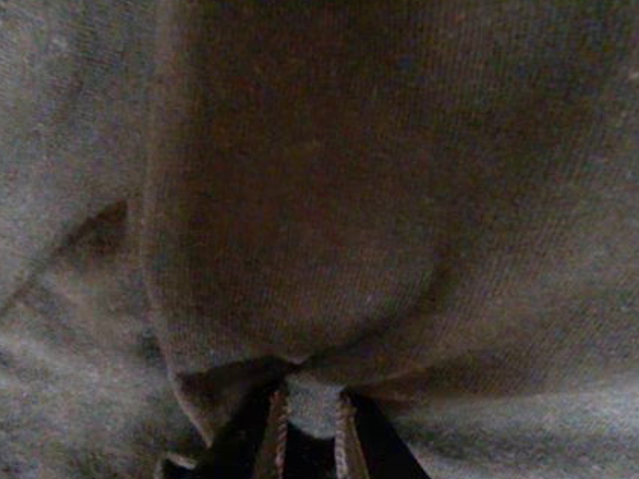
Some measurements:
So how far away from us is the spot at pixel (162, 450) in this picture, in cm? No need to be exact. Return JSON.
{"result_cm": 11}
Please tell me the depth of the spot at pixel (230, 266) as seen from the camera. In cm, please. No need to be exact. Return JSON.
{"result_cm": 8}
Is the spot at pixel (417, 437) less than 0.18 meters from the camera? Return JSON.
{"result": true}
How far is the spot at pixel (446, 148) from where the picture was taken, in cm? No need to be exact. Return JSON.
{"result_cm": 7}
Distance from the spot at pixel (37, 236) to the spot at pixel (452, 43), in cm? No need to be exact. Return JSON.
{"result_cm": 8}
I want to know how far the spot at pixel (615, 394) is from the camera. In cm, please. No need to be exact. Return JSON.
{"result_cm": 9}
